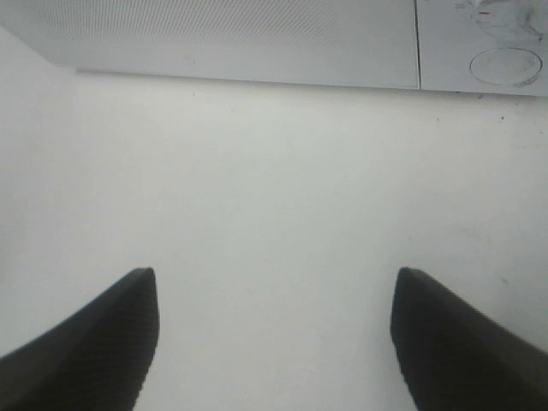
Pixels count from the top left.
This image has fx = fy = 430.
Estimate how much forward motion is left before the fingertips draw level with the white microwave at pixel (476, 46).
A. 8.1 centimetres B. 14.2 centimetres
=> B.
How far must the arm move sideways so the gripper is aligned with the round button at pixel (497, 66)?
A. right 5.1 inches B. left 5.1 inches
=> A.
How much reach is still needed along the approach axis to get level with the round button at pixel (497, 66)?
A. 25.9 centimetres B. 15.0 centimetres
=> B.
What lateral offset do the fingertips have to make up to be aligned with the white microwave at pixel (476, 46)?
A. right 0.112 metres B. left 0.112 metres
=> A.
